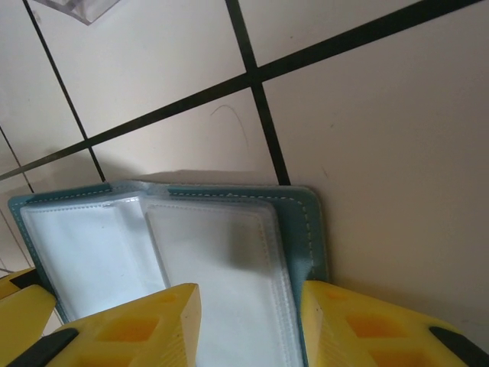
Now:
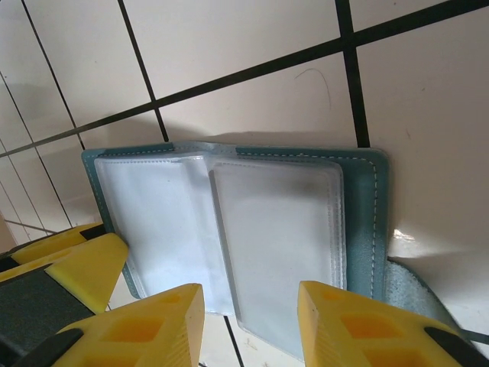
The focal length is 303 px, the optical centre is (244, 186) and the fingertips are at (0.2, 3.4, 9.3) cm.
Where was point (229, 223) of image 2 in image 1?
[171, 268]
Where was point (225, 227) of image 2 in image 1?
[167, 272]
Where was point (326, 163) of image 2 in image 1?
[257, 203]
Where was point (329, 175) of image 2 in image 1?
[261, 216]
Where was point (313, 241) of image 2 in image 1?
[256, 286]
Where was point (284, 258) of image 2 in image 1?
[231, 304]
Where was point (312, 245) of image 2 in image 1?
[255, 290]
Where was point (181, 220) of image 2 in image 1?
[123, 266]
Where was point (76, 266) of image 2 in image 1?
[4, 319]
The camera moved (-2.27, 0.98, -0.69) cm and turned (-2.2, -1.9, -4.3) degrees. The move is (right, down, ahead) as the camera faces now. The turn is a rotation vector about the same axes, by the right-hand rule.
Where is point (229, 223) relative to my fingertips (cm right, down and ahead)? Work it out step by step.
Match in image 1: (171, 268)
Lens distortion: small
Corrected for the turn = (171, 268) rotated by (2.2, 1.9, 4.3) degrees = (177, 250)
Parallax in x = 177 - 229 = -52 px
Pixels from centre = 177 - 244 = -67 px
Depth = (focal length * move right - pixels from centre * move ahead) / parallax = (303 * (-2.27) - (-67) * (-0.69)) / (-52) = (-687.81 - 46.23) / (-52) = -734.04 / (-52) = 14.1 cm
Right of the camera = (x - centre x) * depth / focal length = (229 - 244) * 14.1 / 303 = -0.7 cm
Down from the camera = (y - centre y) * depth / focal length = (223 - 186) * 14.1 / 303 = 1.7 cm
From the fingertips = (right, down, depth) - fingertips = (-0.7, 1.7, 14.1) - (0.2, 3.4, 9.3) = (-0.9, -1.7, 4.8) cm
Would closing now pinch that exact spot? no
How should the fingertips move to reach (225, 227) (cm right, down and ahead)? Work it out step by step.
Match in image 1: (167, 272)
Lens distortion: small
Corrected for the turn = (167, 272) rotated by (2.2, 1.9, 4.3) degrees = (173, 253)
Parallax in x = 173 - 225 = -52 px
Pixels from centre = 173 - 244 = -71 px
Depth = (focal length * move right - pixels from centre * move ahead) / parallax = (303 * (-2.27) - (-71) * (-0.69)) / (-52) = (-687.81 - 48.99) / (-52) = -736.8 / (-52) = 14.2 cm
Right of the camera = (x - centre x) * depth / focal length = (225 - 244) * 14.2 / 303 = -0.9 cm
Down from the camera = (y - centre y) * depth / focal length = (227 - 186) * 14.2 / 303 = 1.9 cm
From the fingertips = (right, down, depth) - fingertips = (-0.9, 1.9, 14.2) - (0.2, 3.4, 9.3) = (-1.1, -1.5, 4.9) cm
Would closing now pinch that exact spot? no
